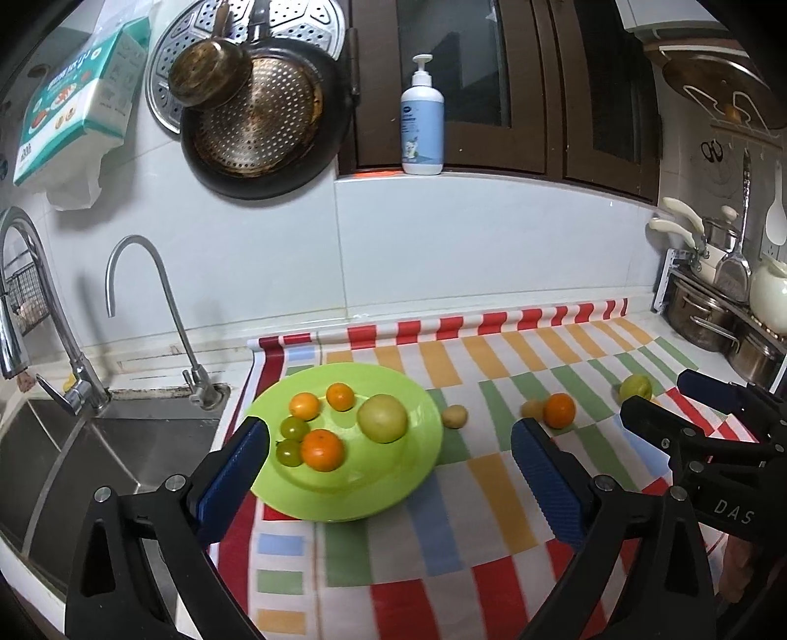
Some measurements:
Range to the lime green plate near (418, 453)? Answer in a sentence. The camera sees the lime green plate near (418, 453) at a depth of 27.6 centimeters.
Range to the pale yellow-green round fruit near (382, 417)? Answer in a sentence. The camera sees the pale yellow-green round fruit near (382, 417) at a depth of 28.3 centimeters.
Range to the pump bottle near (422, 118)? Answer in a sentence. The camera sees the pump bottle near (422, 118) at a depth of 33.0 centimeters.
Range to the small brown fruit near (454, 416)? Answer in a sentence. The camera sees the small brown fruit near (454, 416) at a depth of 31.0 centimeters.
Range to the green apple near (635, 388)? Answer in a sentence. The camera sees the green apple near (635, 388) at a depth of 28.6 centimeters.
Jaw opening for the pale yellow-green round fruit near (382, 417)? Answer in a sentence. The physical width of the pale yellow-green round fruit near (382, 417) comes out to 4.8 centimeters.
